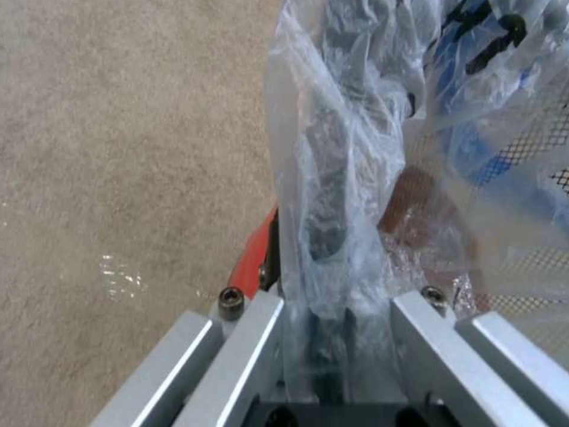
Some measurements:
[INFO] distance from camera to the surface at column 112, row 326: 0.333 m
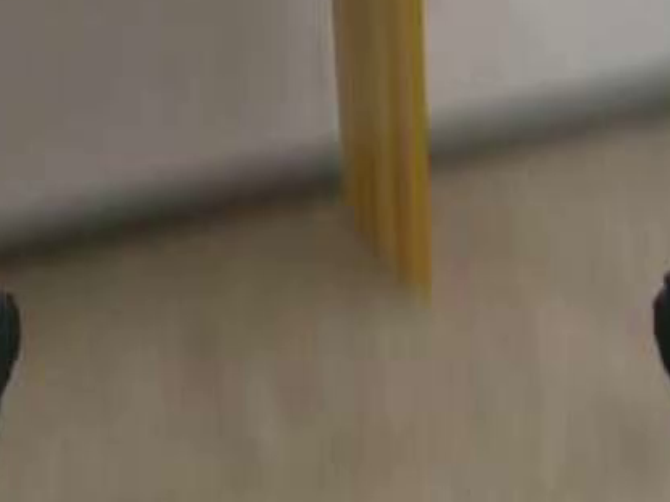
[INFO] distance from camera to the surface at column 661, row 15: 1.700 m
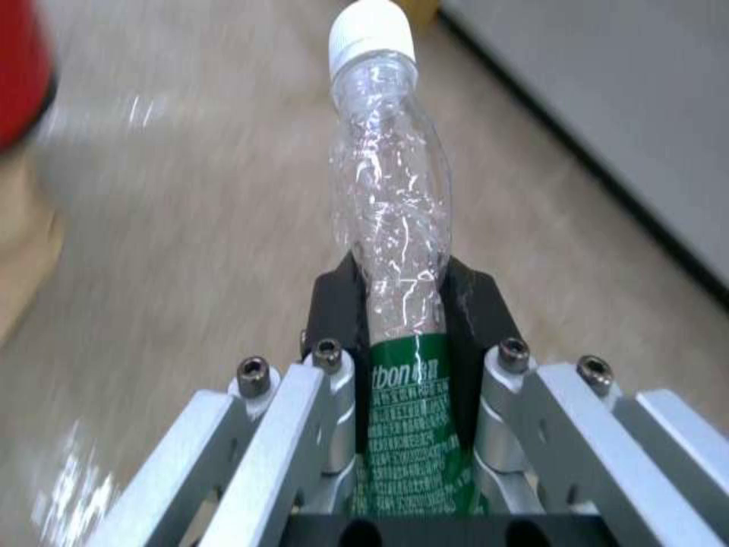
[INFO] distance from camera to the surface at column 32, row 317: 0.316 m
